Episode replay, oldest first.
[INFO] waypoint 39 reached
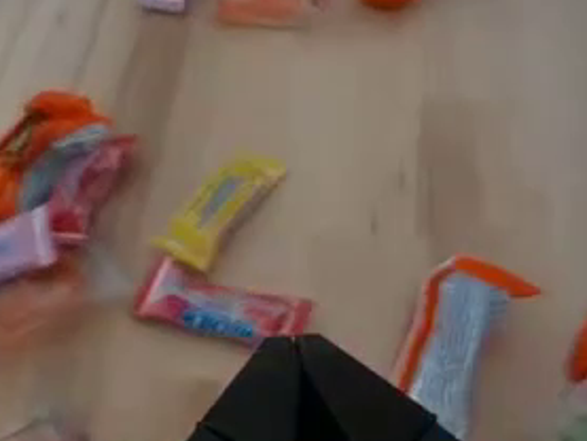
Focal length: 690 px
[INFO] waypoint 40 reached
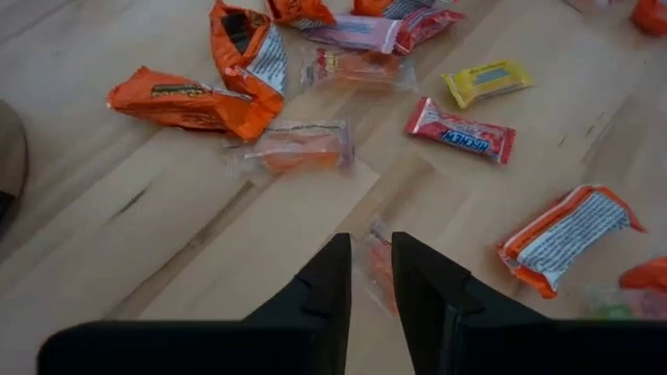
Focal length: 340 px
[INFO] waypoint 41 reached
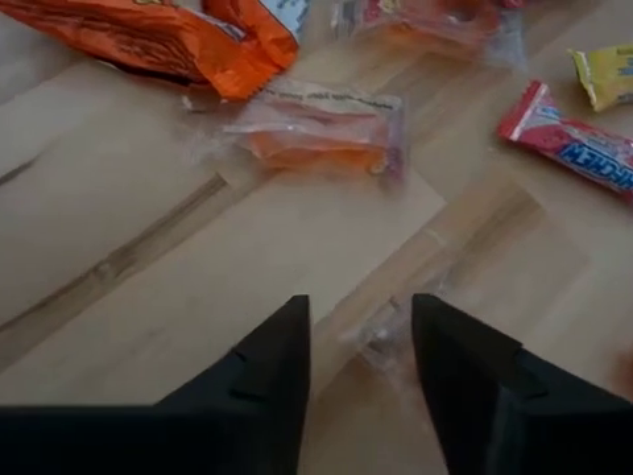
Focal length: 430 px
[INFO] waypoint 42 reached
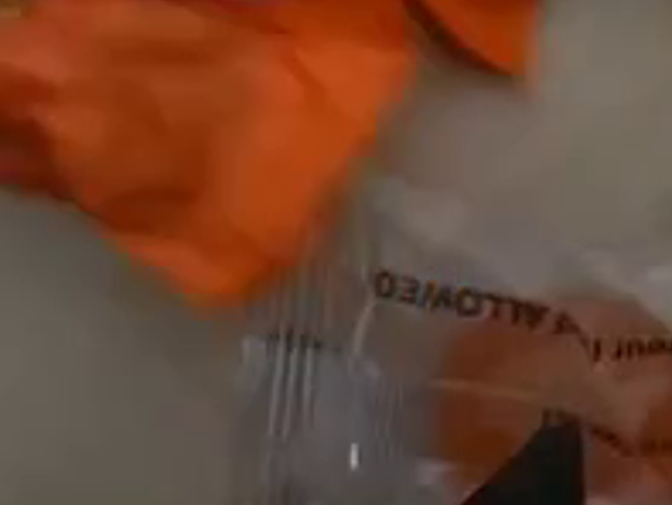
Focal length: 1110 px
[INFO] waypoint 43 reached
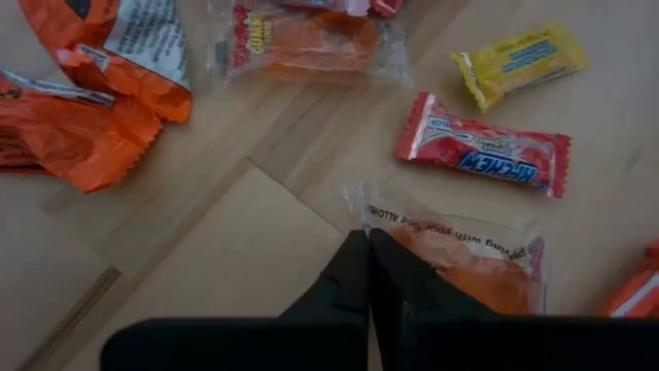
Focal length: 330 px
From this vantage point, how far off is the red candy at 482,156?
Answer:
about 113 mm
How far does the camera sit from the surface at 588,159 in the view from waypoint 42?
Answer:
about 121 mm
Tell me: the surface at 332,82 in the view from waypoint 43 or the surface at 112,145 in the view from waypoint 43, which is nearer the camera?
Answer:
the surface at 112,145 in the view from waypoint 43
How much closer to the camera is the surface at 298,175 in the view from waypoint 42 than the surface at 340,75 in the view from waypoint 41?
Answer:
37 mm
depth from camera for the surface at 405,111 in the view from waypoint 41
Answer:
about 148 mm
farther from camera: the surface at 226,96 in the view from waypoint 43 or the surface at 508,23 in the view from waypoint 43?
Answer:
the surface at 508,23 in the view from waypoint 43
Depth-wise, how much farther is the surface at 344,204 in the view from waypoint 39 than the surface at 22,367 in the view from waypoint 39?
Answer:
about 41 mm
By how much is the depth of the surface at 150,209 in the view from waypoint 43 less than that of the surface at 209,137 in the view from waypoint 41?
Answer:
31 mm
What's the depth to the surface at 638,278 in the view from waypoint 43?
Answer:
about 110 mm
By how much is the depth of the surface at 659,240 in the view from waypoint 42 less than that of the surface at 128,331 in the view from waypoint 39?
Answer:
125 mm
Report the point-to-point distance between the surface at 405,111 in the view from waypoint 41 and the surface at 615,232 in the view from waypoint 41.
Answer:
about 83 mm
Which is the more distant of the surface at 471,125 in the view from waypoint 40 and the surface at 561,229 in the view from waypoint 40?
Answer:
the surface at 471,125 in the view from waypoint 40
